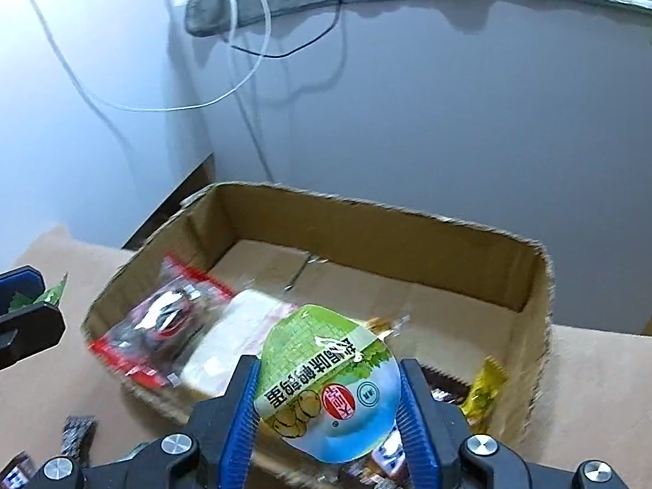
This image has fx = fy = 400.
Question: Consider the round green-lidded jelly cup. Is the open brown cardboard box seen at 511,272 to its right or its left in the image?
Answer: right

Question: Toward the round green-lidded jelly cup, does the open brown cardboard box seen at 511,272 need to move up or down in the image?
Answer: down

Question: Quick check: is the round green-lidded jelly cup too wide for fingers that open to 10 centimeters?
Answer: No

